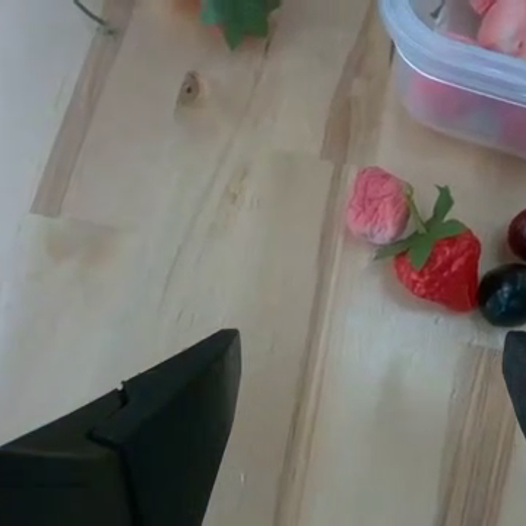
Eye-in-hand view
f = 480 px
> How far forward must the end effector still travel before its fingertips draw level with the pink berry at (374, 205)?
around 7.7 cm
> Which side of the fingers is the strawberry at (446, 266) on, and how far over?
right: 2.9 cm
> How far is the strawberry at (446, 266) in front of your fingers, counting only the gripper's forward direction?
around 5.8 cm
